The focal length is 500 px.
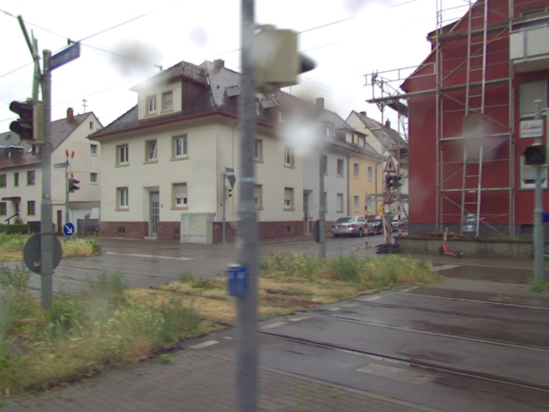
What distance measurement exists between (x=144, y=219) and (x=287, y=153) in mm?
10558

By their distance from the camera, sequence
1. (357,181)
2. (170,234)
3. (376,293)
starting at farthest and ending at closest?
(357,181) > (170,234) > (376,293)

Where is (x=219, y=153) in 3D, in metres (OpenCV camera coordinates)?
(-3.04, -2.79, 26.79)

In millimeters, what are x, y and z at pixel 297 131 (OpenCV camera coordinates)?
(1488, -5049, 34765)

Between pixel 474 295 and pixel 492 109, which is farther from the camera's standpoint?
pixel 492 109

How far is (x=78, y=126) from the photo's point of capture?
46.2m

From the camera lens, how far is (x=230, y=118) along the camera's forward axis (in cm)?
2671

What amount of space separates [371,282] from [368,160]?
3622cm

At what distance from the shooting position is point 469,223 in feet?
62.7

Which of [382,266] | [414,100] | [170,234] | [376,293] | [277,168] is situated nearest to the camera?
[376,293]

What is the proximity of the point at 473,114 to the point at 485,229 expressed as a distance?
177 inches

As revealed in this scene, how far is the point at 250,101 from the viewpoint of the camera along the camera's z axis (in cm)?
329

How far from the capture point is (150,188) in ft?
97.6

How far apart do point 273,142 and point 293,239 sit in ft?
20.8

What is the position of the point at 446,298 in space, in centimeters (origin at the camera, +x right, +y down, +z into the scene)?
(299, 157, 906)

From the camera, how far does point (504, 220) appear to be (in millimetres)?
20351

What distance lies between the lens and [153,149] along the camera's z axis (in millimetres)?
30214

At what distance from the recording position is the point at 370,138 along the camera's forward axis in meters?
54.9

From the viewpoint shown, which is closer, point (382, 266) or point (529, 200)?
point (382, 266)

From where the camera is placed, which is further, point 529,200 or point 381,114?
point 381,114

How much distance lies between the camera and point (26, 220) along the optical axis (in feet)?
148

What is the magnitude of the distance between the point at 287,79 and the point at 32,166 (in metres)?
45.8

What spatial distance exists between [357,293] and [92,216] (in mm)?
31296
